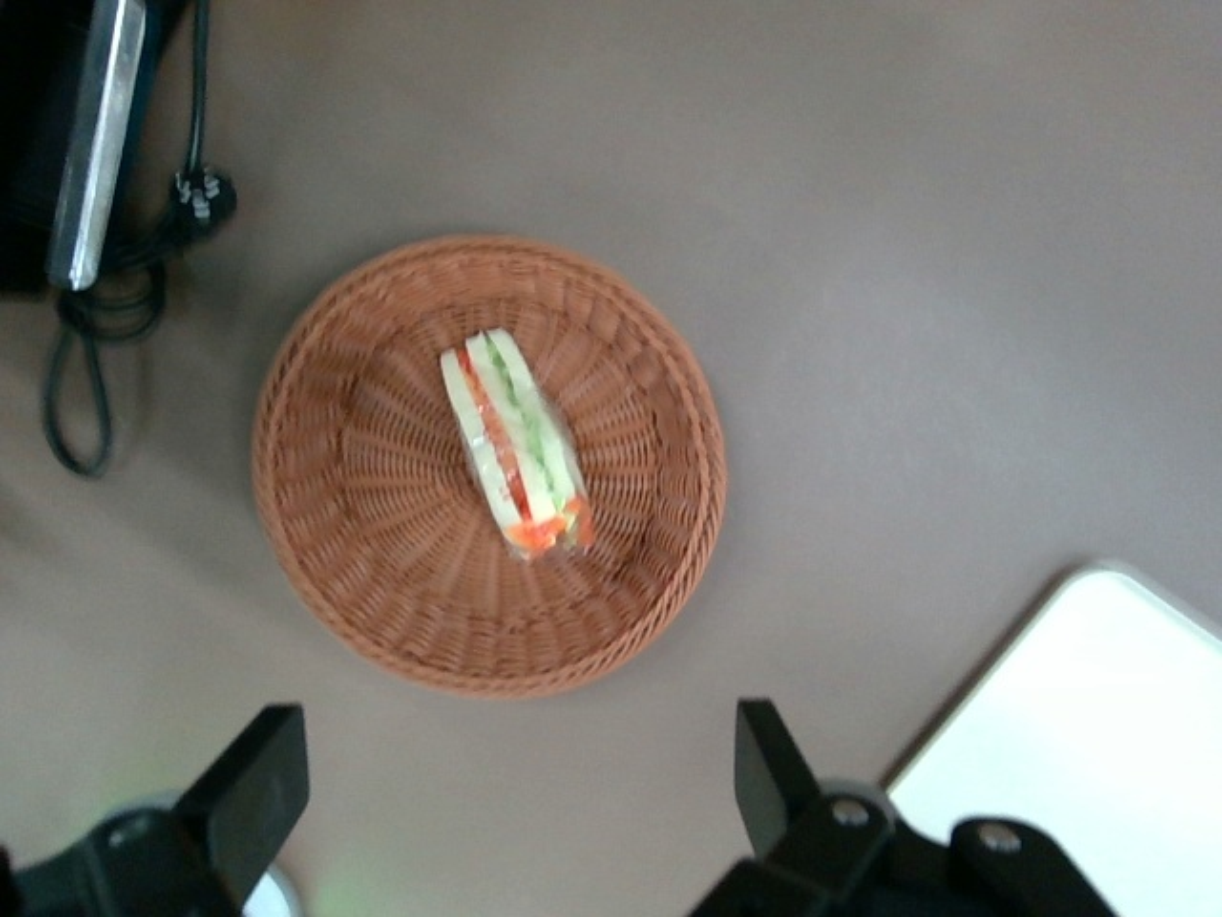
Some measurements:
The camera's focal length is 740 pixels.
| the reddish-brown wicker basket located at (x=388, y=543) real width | 29.8 cm. |
